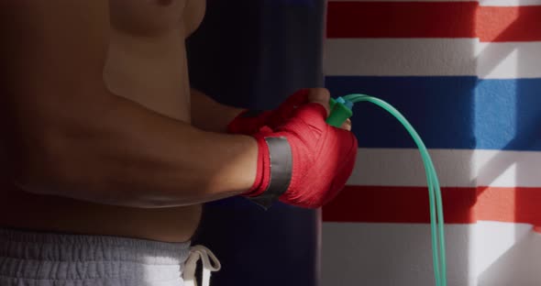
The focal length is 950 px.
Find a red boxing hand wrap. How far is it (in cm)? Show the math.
Position in the image: (303, 159)
Edge pixels: (253, 200), (341, 129)
Apparent span = √((341 - 253)² + (200 - 129)²) = 113 px
Actual span ≈ 13.0 cm
Distance from the camera = focal length × actual span / apparent span = 950 × 13.0 / 113 = 109.3 cm
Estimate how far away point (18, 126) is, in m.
0.89
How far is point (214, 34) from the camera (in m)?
1.44
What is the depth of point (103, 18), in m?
0.92
